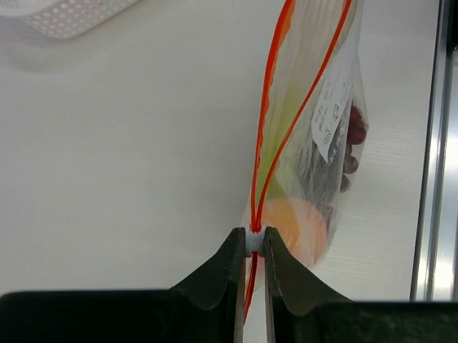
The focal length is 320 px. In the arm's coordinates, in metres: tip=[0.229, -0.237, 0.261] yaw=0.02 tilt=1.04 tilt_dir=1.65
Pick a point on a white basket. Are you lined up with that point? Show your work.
White basket: at (63, 19)
Where the gripper would land if lowered vertically: (254, 237)
Gap right in the picture ≈ -0.259 m
Gap up in the picture ≈ 0.275 m
Picture right, in the arm's axes = (cos(yaw), sin(yaw)) = (cos(0.02), sin(0.02)) = (1.000, 0.020)
Picture up, in the arm's axes = (-sin(yaw), cos(yaw)) = (-0.020, 1.000)
Move = gap right × picture right + gap up × picture up = -0.259 × (1.000, 0.020) + 0.275 × (-0.020, 1.000) = (-0.265, 0.270) m
New position = tip + move = (0.229, -0.237) + (-0.265, 0.270) = (-0.036, 0.033) m
Length of the move = √((-0.265)² + 0.270²) = 0.378 m
Lined up (within 0.02 m)? 0.378 ≥ 0.02, so no
